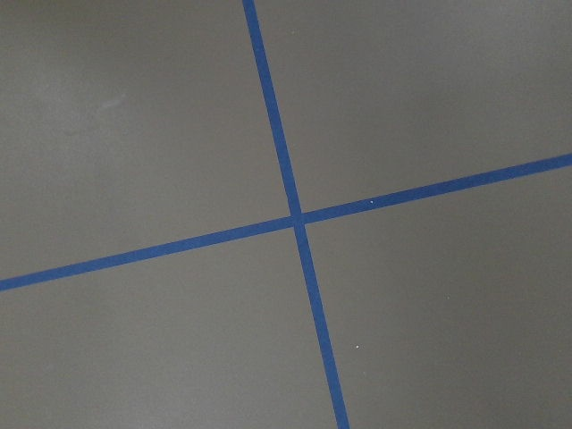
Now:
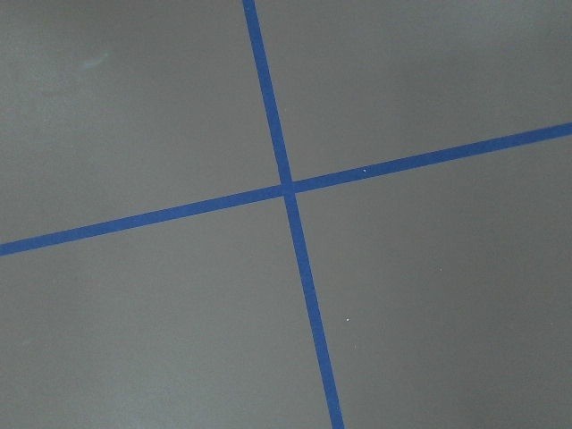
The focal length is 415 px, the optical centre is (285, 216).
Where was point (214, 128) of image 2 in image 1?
[226, 162]
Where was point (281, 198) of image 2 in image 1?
[291, 229]
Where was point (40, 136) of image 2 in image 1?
[63, 172]
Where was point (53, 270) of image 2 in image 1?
[75, 299]
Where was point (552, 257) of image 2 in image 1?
[559, 285]
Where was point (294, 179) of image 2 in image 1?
[303, 210]
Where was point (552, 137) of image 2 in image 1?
[557, 167]
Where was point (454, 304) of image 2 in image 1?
[462, 331]
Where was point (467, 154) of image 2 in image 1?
[472, 184]
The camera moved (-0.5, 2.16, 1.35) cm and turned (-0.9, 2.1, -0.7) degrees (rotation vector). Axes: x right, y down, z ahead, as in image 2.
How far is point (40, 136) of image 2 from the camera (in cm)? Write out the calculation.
Same point in image 1: (63, 172)
Lens distortion: small
With the camera's turn undone = (63, 172) rotated by (0.9, -2.1, 0.7) degrees = (43, 162)
Disparity in y = 162 − 136 = 26 px
Pixels from centre = 162 − 216 = -54 px
Depth = (focal length × move down − pixels from centre × move ahead) / disparity = (415 × 2.16 − (-54) × 1.35) / 26 = (896.4 − (-72.9)) / 26 = 969.3 / 26 = 37.3 cm
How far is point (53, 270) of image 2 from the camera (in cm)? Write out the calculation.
Same point in image 1: (75, 299)
Lens distortion: small
With the camera's turn undone = (75, 299) rotated by (0.9, -2.1, 0.7) degrees = (55, 291)
Disparity in y = 291 − 270 = 21 px
Pixels from centre = 291 − 216 = 75 px
Depth = (focal length × move down − pixels from centre × move ahead) / disparity = (415 × 2.16 − 75 × 1.35) / 21 = (896.4 − 101.25) / 21 = 795.15 / 21 = 37.9 cm
